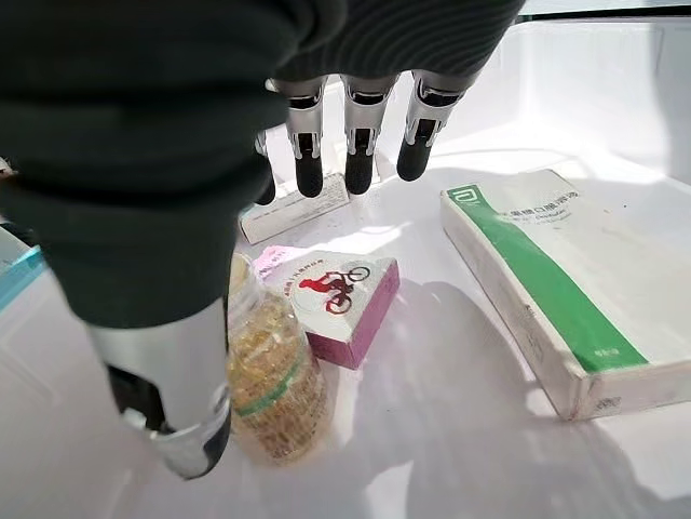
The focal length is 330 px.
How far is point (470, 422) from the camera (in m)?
0.148
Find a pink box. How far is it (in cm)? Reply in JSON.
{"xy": [334, 298], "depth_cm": 19.9}
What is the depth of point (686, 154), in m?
0.242
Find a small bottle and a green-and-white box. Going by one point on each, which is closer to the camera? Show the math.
Small bottle: at (269, 383), depth: about 13.9 cm
Green-and-white box: at (551, 287), depth: about 16.1 cm
Depths: 13.9 < 16.1
Closer: small bottle
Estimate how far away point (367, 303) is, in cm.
19.1
